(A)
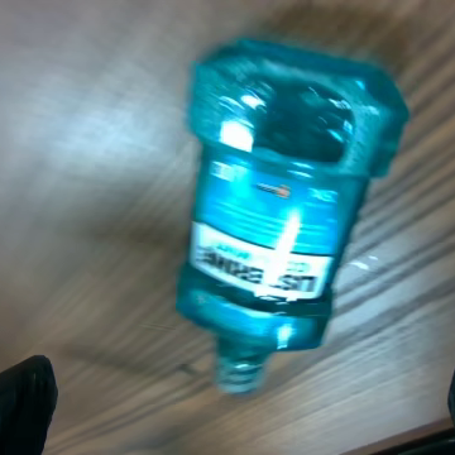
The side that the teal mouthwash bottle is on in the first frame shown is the right.
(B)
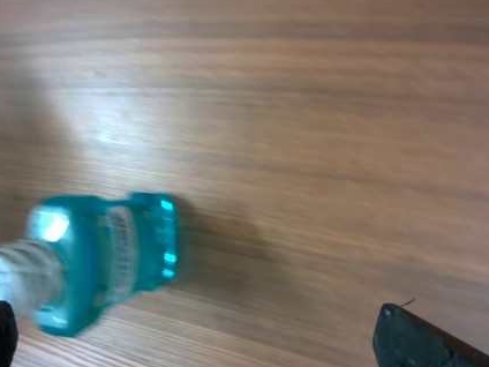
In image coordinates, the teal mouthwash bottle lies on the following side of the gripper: left.
